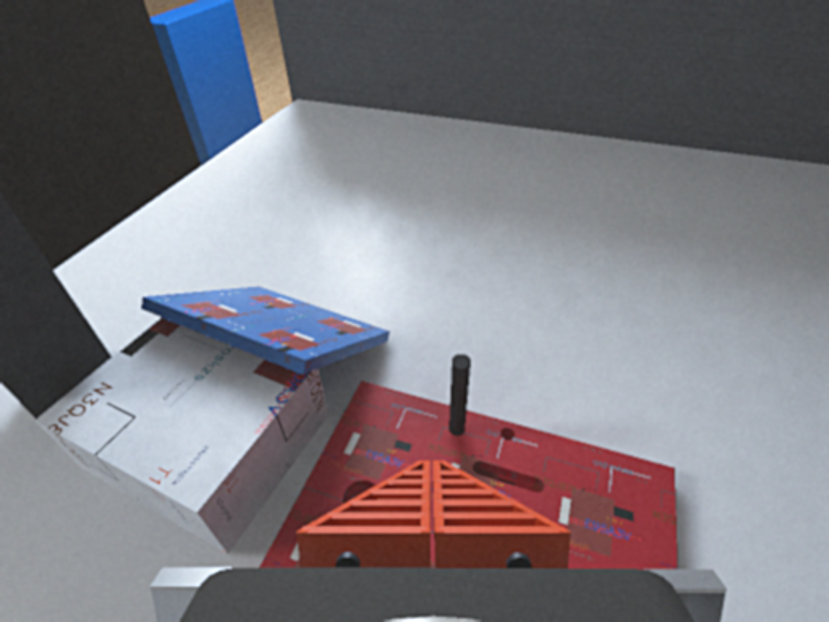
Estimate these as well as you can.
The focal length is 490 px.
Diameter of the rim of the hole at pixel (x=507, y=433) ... 1 cm
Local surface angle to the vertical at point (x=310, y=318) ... 56°
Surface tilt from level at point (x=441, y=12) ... 90°
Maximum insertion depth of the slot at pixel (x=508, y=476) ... 1 cm
